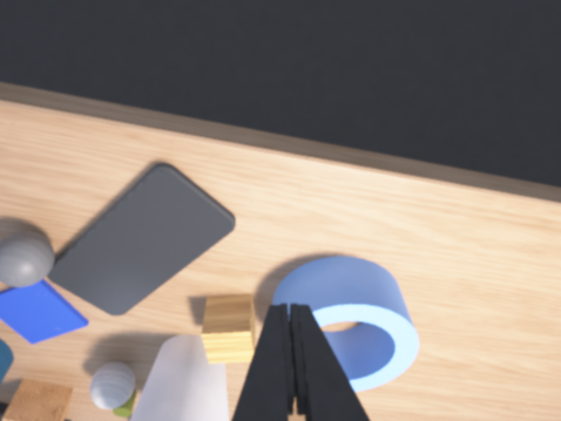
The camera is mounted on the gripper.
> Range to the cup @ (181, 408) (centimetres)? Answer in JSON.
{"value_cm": 30.9}
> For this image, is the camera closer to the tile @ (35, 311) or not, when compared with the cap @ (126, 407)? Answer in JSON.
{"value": true}
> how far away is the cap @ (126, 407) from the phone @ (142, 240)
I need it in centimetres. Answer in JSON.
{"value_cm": 21.3}
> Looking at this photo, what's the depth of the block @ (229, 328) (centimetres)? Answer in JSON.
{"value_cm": 31.5}
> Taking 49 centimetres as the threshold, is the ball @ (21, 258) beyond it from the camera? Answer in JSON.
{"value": false}
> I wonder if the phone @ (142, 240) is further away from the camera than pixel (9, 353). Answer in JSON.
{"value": false}
